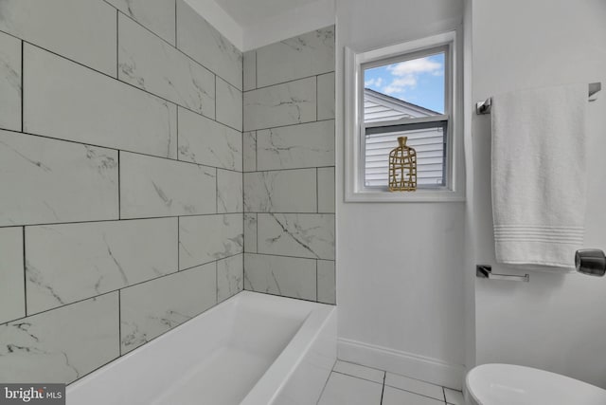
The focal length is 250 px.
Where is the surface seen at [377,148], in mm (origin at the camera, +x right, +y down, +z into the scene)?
(529, -384, 1782)

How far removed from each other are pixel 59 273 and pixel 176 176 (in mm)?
666

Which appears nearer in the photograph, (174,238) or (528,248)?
(528,248)

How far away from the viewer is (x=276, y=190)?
6.17 ft

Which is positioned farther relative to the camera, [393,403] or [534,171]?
[393,403]

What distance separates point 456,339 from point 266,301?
4.03ft

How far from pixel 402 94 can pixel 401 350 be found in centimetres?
170

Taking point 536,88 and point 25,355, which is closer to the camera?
point 25,355

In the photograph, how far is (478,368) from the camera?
3.36ft

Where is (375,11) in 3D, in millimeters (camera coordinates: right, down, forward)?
(478, -1255, 1650)

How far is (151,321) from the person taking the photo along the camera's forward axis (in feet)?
4.26

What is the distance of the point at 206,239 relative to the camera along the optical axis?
5.42 ft

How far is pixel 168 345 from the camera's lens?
134 centimetres

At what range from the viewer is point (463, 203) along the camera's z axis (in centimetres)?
146

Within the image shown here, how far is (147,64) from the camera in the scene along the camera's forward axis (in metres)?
1.27

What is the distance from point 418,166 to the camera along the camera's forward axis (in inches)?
65.8

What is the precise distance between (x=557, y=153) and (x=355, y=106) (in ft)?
3.53

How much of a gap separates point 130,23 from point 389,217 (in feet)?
5.69

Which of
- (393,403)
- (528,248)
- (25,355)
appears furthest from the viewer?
(393,403)

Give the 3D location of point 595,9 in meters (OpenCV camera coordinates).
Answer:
(1.32, -0.87, 1.13)

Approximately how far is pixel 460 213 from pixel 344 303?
95 cm

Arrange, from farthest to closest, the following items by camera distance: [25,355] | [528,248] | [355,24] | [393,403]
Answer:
[355,24] → [393,403] → [528,248] → [25,355]

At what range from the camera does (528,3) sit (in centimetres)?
121
